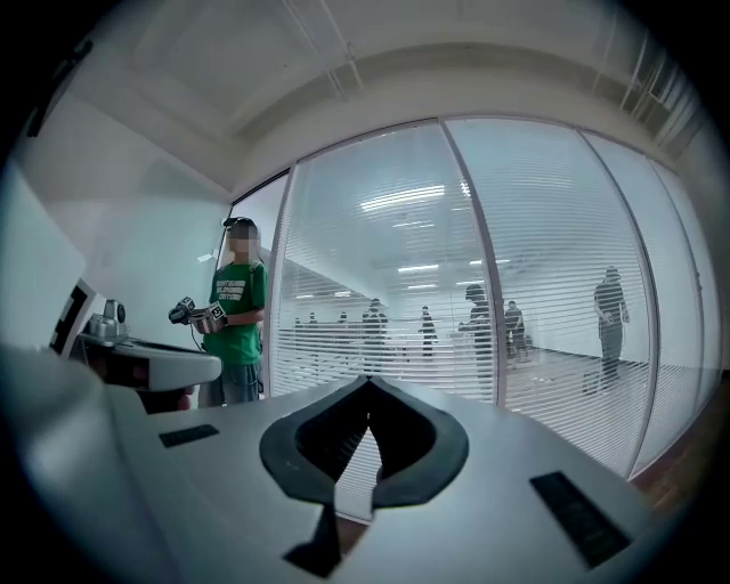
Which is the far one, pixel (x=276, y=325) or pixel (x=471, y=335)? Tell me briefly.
Looks like pixel (x=276, y=325).

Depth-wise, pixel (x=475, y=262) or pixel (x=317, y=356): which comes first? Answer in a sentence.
The closer one is pixel (x=475, y=262).

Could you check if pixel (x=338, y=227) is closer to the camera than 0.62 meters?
no

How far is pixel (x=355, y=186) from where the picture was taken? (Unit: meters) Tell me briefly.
Close to 0.793 meters.

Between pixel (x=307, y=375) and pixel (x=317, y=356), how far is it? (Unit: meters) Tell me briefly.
approx 0.109 meters

